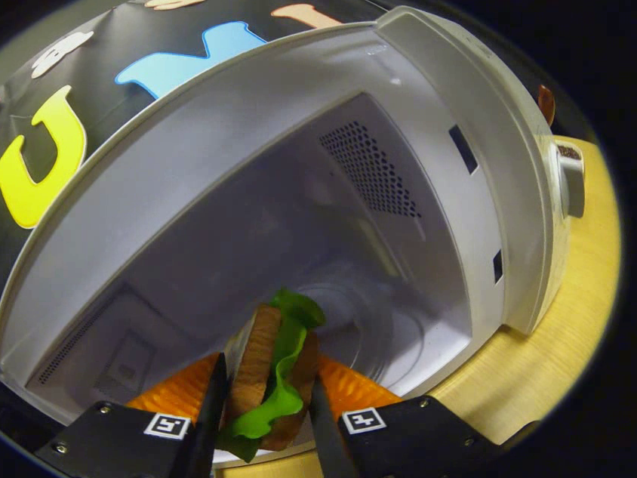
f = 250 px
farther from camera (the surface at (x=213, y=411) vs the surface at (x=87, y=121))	The surface at (x=87, y=121).
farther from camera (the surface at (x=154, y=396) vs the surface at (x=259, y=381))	The surface at (x=259, y=381).
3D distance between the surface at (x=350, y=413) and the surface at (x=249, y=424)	4 cm.
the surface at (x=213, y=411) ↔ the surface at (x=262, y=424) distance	2 cm.
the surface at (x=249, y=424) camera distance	7 cm.
